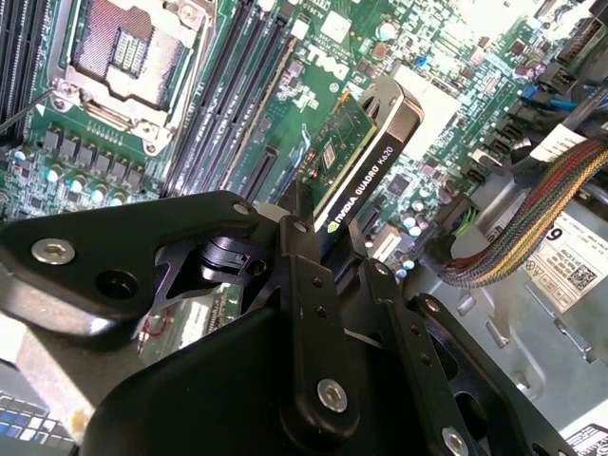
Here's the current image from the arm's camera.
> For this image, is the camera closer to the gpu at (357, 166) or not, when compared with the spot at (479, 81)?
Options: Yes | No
Yes
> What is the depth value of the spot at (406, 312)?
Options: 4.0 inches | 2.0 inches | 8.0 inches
4.0 inches
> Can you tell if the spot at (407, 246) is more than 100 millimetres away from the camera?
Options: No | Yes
Yes
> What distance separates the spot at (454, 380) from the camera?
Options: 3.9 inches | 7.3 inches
3.9 inches
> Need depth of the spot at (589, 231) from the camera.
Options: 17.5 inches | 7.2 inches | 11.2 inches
7.2 inches
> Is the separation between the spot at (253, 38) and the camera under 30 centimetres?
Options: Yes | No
Yes
